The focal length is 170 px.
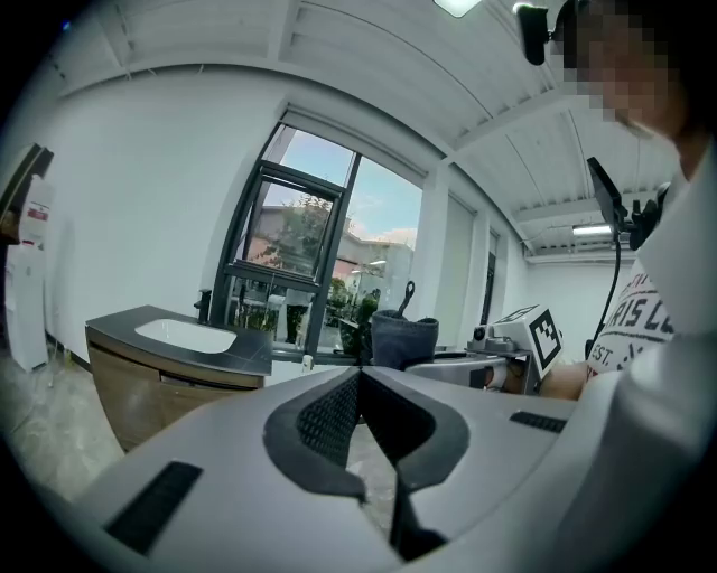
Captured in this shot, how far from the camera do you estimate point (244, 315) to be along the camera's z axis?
1235 mm

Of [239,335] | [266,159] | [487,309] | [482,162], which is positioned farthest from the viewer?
[487,309]

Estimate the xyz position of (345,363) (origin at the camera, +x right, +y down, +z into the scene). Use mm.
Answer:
(-127, 733, 1506)

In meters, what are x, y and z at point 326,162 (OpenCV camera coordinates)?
(-0.309, -1.171, 1.385)

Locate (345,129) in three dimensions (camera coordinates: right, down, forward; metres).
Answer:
(-0.129, -1.504, 1.274)

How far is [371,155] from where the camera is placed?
4.709 feet

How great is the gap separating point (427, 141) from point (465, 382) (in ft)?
7.25

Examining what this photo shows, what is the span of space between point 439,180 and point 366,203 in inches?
35.13

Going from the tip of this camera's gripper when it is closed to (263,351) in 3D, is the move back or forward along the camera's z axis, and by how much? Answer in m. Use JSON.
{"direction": "forward", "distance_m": 0.563}

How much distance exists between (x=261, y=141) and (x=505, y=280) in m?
3.63

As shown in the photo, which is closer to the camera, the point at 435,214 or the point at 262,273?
the point at 262,273

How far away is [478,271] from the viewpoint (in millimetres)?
2003

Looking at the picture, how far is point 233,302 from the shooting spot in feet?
3.91

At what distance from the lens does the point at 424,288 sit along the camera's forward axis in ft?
5.03

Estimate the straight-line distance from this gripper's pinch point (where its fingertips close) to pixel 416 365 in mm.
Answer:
53

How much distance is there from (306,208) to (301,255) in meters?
0.41

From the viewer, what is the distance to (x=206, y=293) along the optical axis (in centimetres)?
72.1

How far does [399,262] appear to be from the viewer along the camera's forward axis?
176.3cm

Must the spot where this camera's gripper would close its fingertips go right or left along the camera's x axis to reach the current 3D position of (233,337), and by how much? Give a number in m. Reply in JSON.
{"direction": "left", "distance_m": 0.644}

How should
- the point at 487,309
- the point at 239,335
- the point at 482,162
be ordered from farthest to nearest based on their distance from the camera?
1. the point at 487,309
2. the point at 482,162
3. the point at 239,335

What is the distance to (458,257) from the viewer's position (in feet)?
6.62

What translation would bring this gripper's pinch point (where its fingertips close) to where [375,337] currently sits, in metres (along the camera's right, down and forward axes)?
(0.007, -0.005, 0.042)

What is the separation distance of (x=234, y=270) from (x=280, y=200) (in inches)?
26.47

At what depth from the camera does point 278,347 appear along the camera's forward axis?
1.37 meters

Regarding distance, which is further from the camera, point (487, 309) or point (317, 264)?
point (487, 309)

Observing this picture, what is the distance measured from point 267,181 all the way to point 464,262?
243.8cm

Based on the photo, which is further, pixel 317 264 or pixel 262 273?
pixel 317 264
